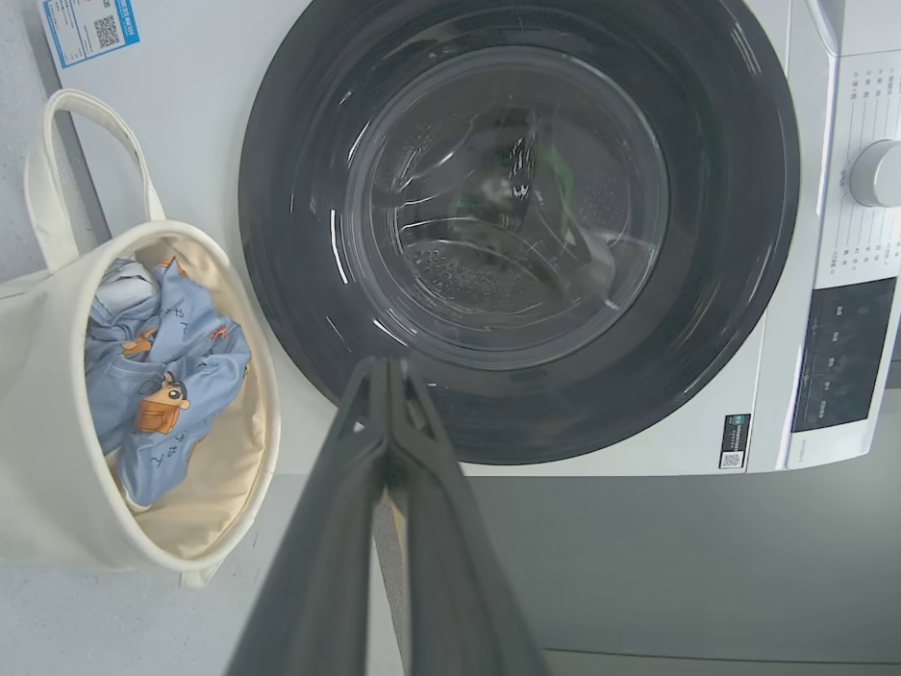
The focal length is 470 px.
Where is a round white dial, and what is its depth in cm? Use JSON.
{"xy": [890, 164], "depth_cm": 36.4}
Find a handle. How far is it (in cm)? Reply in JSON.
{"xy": [44, 201], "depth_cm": 33.2}
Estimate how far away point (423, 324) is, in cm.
54.7
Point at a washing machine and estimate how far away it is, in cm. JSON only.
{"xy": [558, 188], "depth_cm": 46.4}
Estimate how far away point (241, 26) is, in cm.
45.4
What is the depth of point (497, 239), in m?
0.504
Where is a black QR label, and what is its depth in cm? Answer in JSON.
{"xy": [105, 25], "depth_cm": 48.0}
